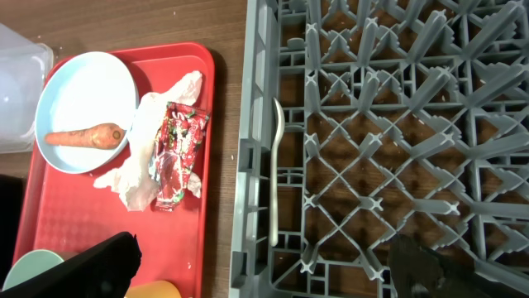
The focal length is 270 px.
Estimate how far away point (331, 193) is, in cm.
29.7
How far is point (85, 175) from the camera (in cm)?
39.5
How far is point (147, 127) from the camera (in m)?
0.340
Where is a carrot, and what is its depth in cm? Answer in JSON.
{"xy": [102, 136], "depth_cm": 34.9}
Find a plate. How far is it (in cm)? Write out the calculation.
Pixel: (88, 96)
Opposite edges: (68, 172), (103, 52)
Apparent span = sqrt((103 - 68)^2 + (172 - 52)^2) = 125 px
Real span ≈ 18.3 cm
Distance from the camera = focal length * real span / apparent span = 270 * 18.3 / 125 = 39.5 cm
